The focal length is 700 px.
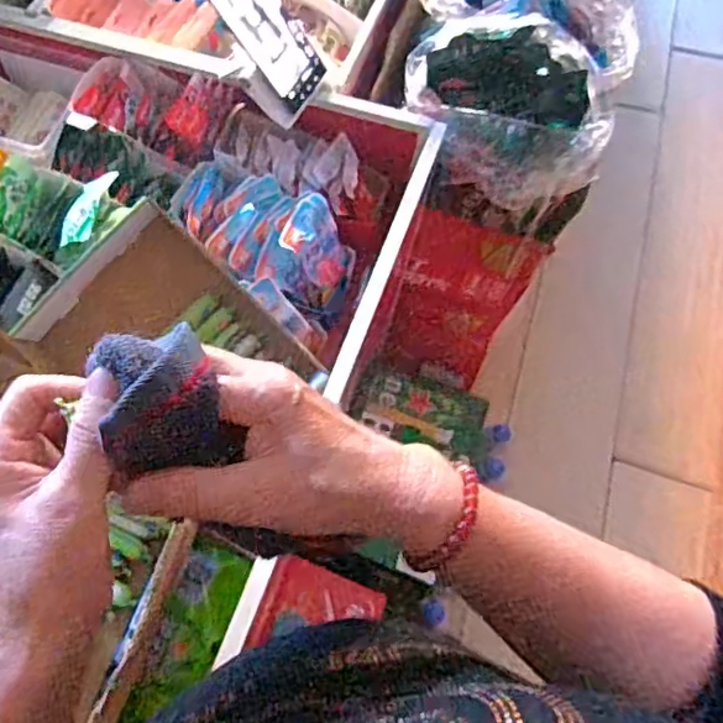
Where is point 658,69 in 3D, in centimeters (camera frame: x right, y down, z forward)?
(79.0, -80.9, 203.9)

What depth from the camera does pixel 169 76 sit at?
2.600ft

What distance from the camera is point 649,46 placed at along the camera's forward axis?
2.13 m

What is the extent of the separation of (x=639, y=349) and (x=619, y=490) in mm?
327

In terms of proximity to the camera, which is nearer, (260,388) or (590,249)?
(260,388)

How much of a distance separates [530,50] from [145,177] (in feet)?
1.54

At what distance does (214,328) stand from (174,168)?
237 millimetres

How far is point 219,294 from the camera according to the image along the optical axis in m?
0.68

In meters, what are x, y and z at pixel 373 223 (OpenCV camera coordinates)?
(0.009, -0.163, 0.816)

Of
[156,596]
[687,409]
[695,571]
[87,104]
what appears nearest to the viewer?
[156,596]

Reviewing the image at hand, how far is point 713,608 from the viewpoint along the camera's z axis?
0.33 m

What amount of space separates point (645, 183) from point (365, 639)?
174.7 centimetres

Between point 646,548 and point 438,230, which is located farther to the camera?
point 646,548

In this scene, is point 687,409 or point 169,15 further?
point 687,409

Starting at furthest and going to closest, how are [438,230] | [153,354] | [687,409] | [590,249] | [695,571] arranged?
[590,249] > [687,409] > [695,571] > [438,230] > [153,354]

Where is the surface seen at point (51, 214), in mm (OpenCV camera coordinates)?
(-344, -163, 712)

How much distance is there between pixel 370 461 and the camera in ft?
0.97

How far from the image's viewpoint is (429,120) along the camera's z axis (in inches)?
30.15

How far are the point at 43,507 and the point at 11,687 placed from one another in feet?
0.22

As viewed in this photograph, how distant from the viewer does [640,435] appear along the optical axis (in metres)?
1.52

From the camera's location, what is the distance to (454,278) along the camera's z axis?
3.504 ft

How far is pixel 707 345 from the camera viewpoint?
1662 mm

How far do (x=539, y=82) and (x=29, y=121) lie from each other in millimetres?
640
